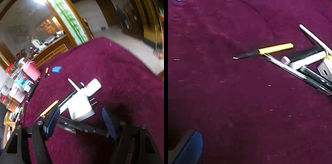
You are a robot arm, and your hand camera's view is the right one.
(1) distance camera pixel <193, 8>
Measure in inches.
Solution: 12.3
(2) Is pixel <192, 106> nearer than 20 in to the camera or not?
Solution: Yep.
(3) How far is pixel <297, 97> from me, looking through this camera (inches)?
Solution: 11.3
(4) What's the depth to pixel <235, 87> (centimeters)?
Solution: 25.4
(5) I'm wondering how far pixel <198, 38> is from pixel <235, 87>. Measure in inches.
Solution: 4.0
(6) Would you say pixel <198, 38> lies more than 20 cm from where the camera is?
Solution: Yep.
